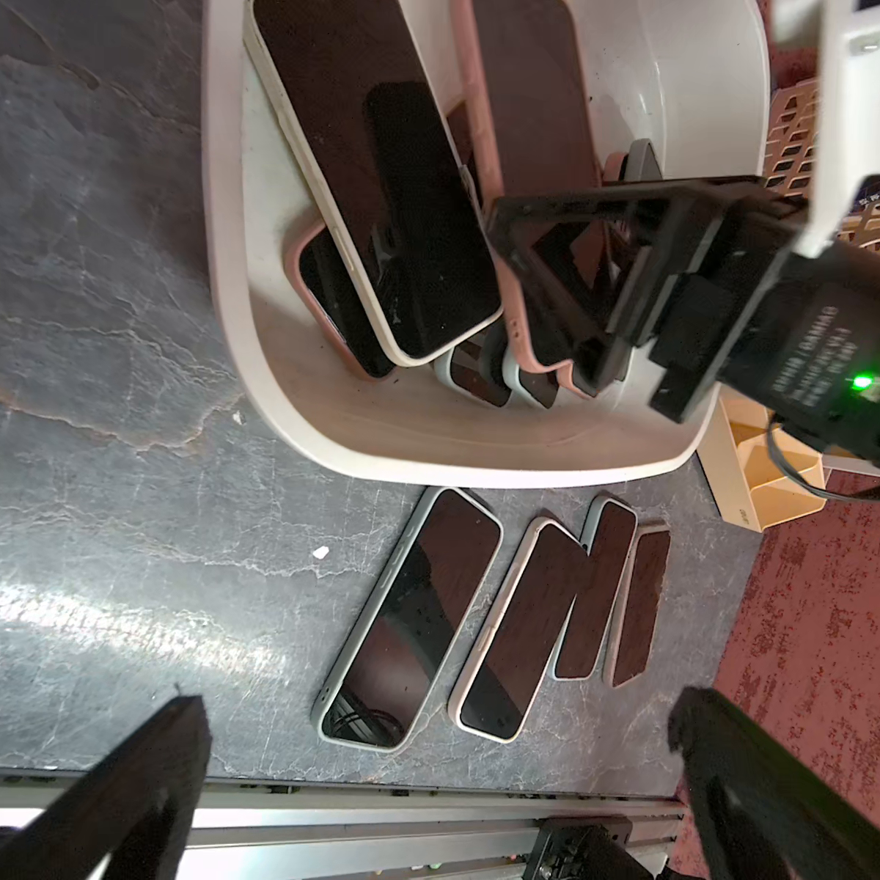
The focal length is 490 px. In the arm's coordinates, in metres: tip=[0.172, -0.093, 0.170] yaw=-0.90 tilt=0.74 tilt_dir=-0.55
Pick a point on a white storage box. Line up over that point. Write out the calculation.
White storage box: pixel (672, 56)
Where the gripper would land: (203, 491)
Gap right in the picture ≈ 0.325 m
Gap up in the picture ≈ 0.233 m
Picture right, in the arm's axes = (cos(yaw), sin(yaw)) = (cos(-0.90), sin(-0.90)) = (0.622, -0.783)
Picture up, in the arm's axes = (-sin(yaw), cos(yaw)) = (0.783, 0.622)
Move = gap right × picture right + gap up × picture up = 0.325 × (0.622, -0.783) + 0.233 × (0.783, 0.622) = (0.385, -0.110) m
Goal = tip + move = (0.172, -0.093) + (0.385, -0.110) = (0.557, -0.203) m
Length of the move = √(0.385² + (-0.110)²) = 0.400 m
Lined up before the move (within 0.02 m)? 0.400 ≥ 0.02, so no
